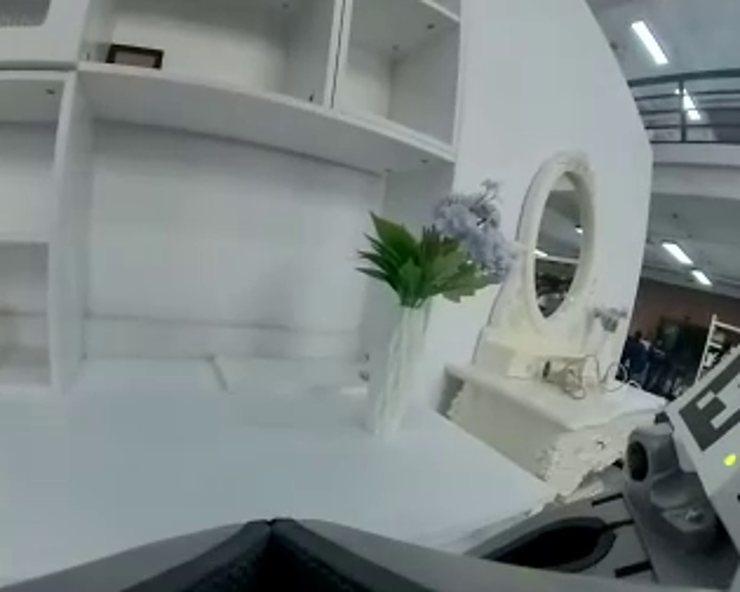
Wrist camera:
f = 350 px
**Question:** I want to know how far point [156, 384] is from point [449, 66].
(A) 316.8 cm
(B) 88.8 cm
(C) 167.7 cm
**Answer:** (B)

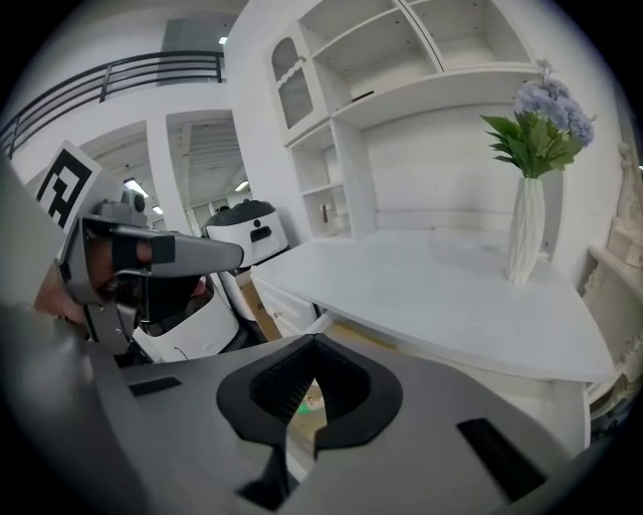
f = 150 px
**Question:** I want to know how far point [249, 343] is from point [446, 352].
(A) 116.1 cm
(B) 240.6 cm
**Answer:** (A)

